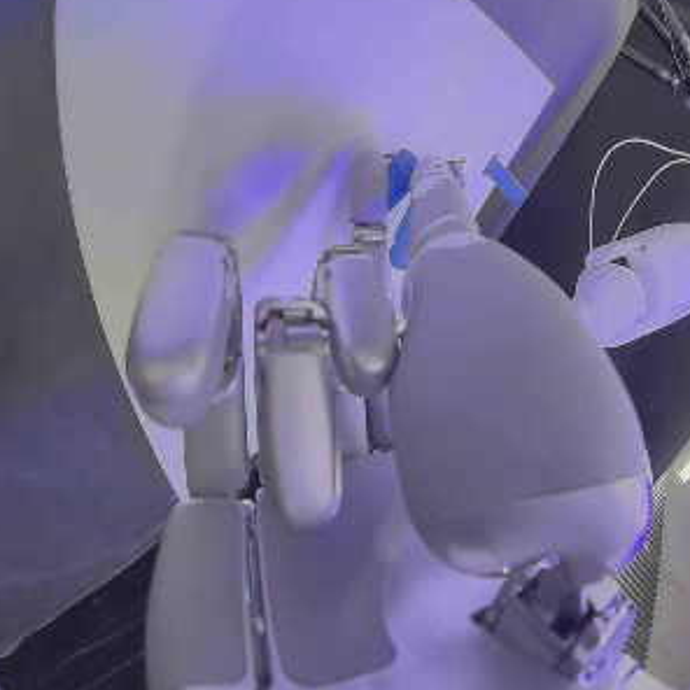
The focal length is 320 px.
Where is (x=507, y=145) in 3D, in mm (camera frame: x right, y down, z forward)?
(154, -153, 248)

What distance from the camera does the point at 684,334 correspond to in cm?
57.8

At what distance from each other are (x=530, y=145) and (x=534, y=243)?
0.403 meters

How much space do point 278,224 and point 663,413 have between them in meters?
1.239

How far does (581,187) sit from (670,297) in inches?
15.27

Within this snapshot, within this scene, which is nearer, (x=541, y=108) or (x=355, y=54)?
(x=355, y=54)

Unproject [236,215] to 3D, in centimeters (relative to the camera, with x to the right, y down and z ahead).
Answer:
(-4.2, -3.6, 11.1)

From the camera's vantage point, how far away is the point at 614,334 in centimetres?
30.0

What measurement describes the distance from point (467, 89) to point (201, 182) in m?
0.146

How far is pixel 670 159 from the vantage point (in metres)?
0.382

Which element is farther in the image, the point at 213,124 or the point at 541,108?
the point at 541,108

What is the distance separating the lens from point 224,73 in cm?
7.0

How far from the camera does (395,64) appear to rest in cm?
10.1

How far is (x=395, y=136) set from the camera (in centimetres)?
13.6

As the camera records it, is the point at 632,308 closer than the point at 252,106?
No

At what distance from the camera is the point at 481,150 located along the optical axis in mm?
212

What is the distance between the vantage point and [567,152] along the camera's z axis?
522mm
